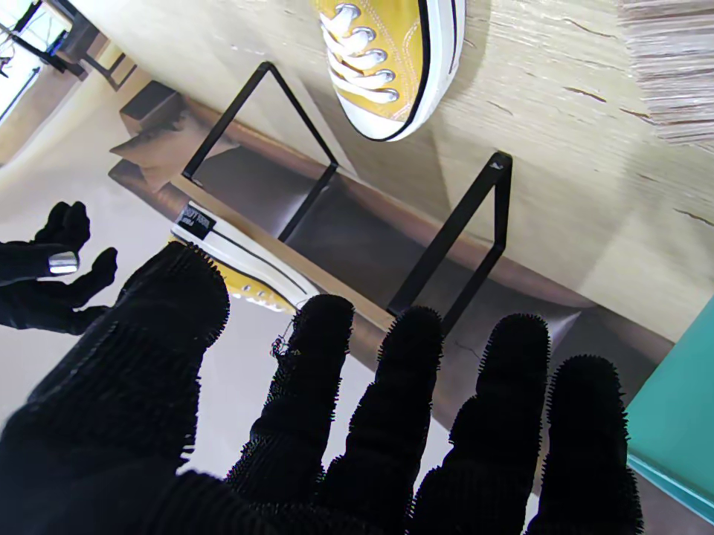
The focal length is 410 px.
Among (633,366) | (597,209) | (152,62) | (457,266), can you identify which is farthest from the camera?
(152,62)

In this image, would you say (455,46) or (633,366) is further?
(633,366)

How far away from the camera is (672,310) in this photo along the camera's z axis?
0.36 meters

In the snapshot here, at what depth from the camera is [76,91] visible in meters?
0.81

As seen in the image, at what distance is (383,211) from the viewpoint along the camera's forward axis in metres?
0.60

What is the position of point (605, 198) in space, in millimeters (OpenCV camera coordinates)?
(172, -48, 289)

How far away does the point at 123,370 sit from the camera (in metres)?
0.06

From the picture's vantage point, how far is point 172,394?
0.06 metres

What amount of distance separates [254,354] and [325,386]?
0.51m

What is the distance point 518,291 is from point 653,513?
0.25 m

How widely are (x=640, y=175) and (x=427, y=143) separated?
7.08 inches

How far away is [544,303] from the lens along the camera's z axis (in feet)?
1.59

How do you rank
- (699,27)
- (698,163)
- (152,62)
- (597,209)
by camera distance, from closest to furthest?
(699,27) < (698,163) < (597,209) < (152,62)

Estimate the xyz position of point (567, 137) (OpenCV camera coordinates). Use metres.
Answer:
(0.131, -0.081, 0.260)

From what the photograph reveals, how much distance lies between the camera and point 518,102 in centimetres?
25.9

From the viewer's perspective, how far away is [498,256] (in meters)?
0.49

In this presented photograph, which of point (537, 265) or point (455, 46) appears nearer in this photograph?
point (455, 46)

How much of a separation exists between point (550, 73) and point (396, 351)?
0.618 ft

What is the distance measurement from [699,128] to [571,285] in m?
0.29

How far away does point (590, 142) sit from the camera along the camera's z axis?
0.822 ft

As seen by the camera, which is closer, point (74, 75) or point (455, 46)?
point (455, 46)

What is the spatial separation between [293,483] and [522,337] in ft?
0.24

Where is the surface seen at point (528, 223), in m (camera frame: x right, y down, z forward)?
(0.162, -0.041, 0.391)
